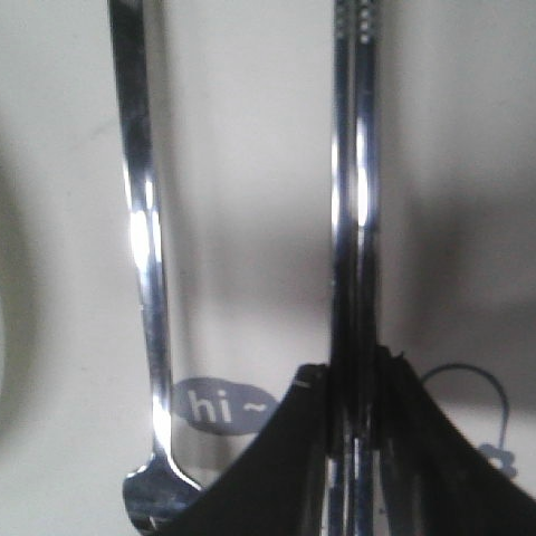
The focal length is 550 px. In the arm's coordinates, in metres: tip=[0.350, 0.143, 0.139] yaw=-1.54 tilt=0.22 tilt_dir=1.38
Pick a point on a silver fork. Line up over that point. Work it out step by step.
Silver fork: at (160, 491)
Going straight down, the gripper lands at: (364, 393)
Offset right in the image ≈ -0.054 m
Offset up in the image ≈ -0.034 m
Image right, in the arm's axes = (cos(yaw), sin(yaw)) = (cos(-1.54), sin(-1.54)) = (0.031, -1.000)
Image up, in the arm's axes = (-sin(yaw), cos(yaw)) = (1.000, 0.031)
Move = offset right * image right + offset up * image up = -0.054 * (0.031, -1.000) + (-0.034) * (1.000, 0.031) = (-0.036, 0.053) m
New position = tip + move = (0.350, 0.143) + (-0.036, 0.053) = (0.314, 0.196) m
Distance to move = sqrt((-0.036)^2 + 0.053^2) = 0.064 m
Lined up before moving (within 0.02 m)? 0.064 >= 0.02, so no
